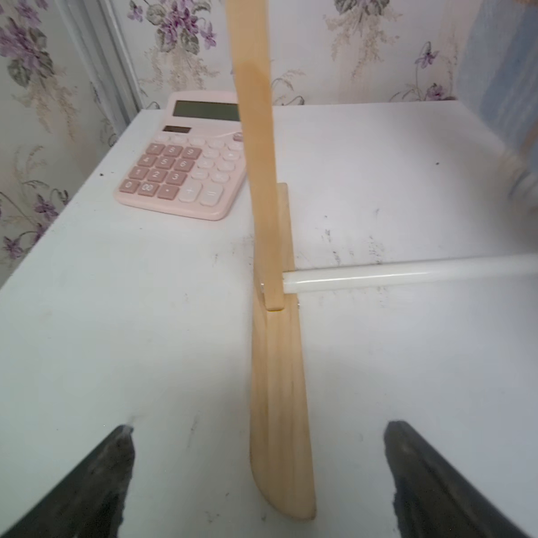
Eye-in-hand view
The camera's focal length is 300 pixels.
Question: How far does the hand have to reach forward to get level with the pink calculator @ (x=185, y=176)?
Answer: ~22.2 cm.

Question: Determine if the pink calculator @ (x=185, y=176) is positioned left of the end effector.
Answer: Yep.

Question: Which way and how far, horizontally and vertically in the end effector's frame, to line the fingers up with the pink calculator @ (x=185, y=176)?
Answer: 7.2 cm left, 3.1 cm up.

